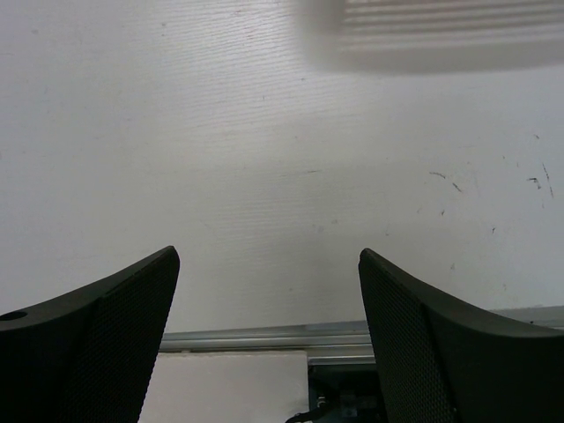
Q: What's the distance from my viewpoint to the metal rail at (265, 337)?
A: Roughly 36.6 cm.
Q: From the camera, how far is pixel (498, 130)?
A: The depth is 29.9 cm.
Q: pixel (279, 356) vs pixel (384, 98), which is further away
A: That's pixel (279, 356).
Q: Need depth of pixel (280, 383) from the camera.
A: 36.8 cm from the camera.
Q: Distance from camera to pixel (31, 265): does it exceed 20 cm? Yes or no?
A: yes
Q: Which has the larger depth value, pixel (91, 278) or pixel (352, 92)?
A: Probably pixel (91, 278).
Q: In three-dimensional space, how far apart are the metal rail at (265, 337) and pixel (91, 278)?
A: They're about 19.3 cm apart.
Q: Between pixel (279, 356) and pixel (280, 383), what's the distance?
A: They're about 3.2 cm apart.
